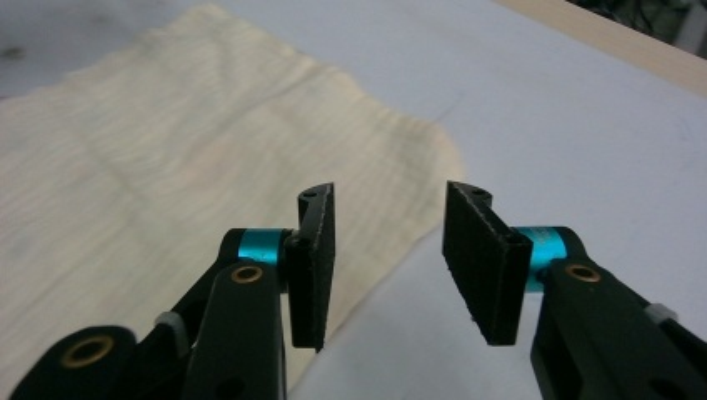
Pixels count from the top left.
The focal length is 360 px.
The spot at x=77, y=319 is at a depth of 7.1 in.
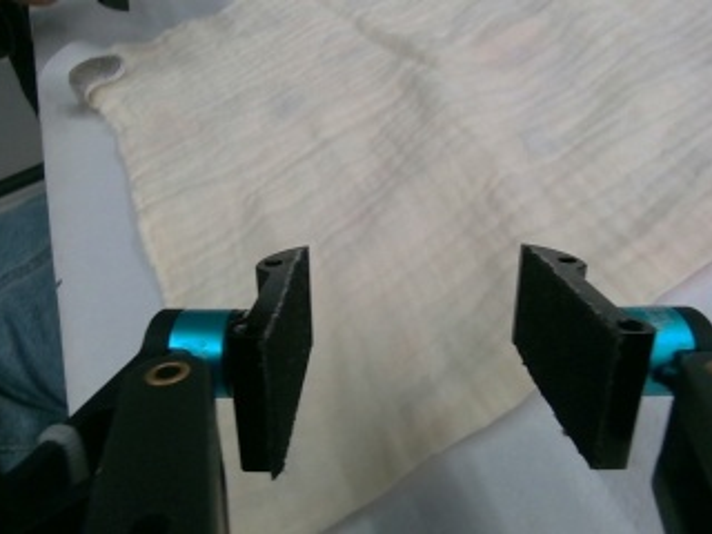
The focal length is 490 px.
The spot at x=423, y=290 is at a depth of 6.0 in.
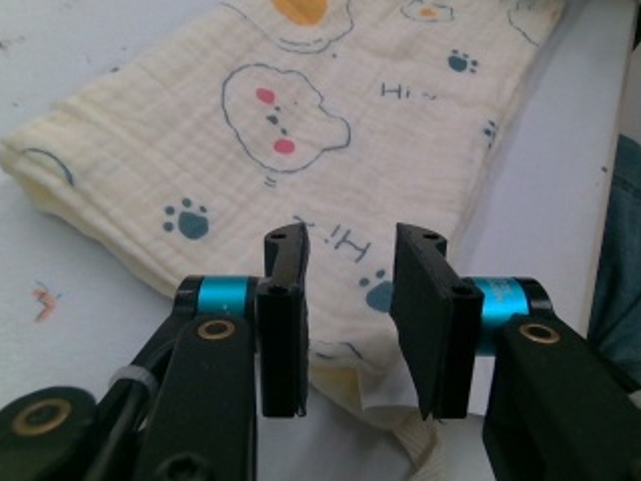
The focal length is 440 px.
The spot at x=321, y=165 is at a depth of 6.6 in.
